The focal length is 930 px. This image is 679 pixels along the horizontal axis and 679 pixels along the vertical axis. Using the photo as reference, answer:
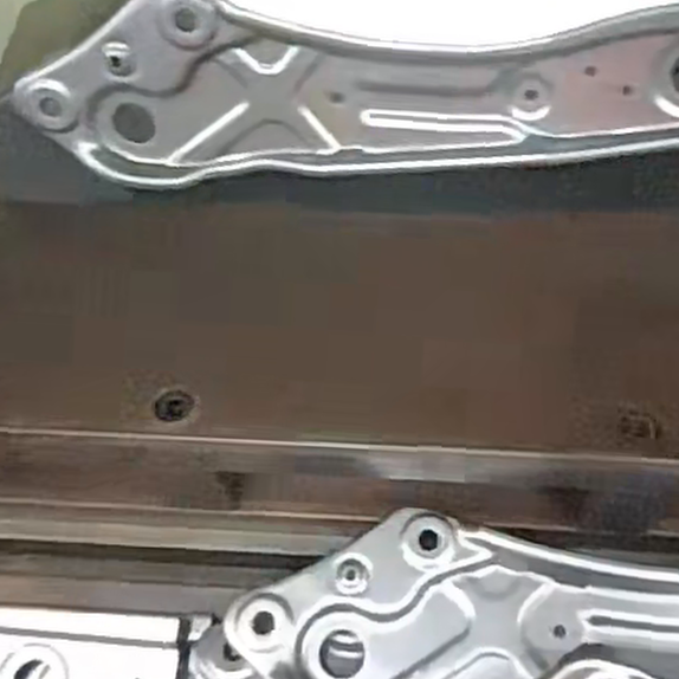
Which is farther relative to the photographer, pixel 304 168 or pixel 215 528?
pixel 215 528

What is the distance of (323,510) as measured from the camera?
652 mm

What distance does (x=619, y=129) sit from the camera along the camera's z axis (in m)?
0.48

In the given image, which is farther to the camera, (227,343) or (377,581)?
(227,343)

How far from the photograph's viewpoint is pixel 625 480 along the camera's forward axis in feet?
1.85

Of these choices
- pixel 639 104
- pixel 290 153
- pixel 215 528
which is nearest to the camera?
pixel 639 104

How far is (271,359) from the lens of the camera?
0.70 metres

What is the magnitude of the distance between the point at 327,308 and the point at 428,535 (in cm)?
22.8

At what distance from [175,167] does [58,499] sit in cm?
26.1

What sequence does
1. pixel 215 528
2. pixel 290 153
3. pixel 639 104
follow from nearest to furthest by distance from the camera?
1. pixel 639 104
2. pixel 290 153
3. pixel 215 528

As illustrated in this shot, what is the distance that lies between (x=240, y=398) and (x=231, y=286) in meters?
0.09

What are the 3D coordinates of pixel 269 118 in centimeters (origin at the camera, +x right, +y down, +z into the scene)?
(-3.8, -12.1, 51.6)

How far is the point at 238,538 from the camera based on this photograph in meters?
0.68

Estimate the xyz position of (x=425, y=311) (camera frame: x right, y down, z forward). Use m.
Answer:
(0.064, -0.021, 0.693)

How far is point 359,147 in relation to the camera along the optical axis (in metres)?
0.52

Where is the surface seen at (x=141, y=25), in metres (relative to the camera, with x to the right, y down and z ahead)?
(-0.102, -0.162, 0.487)

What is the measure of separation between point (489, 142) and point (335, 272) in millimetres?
207

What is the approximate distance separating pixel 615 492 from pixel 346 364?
0.23 meters

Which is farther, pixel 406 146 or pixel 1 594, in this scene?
pixel 1 594

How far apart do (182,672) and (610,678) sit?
0.24m

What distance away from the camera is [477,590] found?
0.51 metres

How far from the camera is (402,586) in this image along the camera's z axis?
0.51m

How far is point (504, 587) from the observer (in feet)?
1.68
